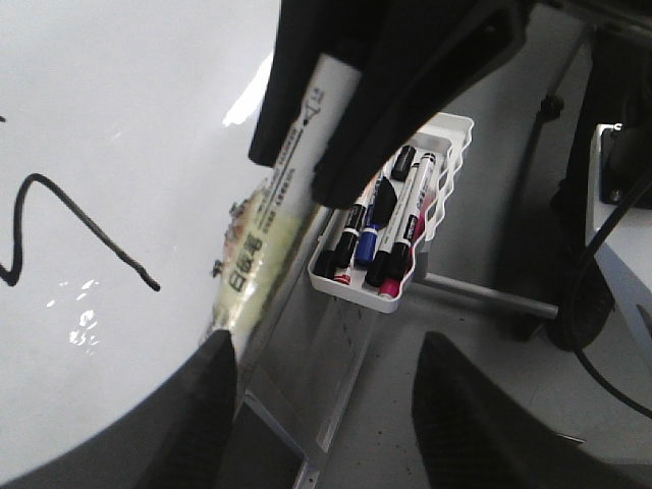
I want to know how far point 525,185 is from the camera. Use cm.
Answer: 137 cm.
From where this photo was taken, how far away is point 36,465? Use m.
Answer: 0.20 m.
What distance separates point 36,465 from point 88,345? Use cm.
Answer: 5 cm.
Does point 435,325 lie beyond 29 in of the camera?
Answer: Yes.
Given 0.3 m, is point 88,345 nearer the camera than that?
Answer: Yes.
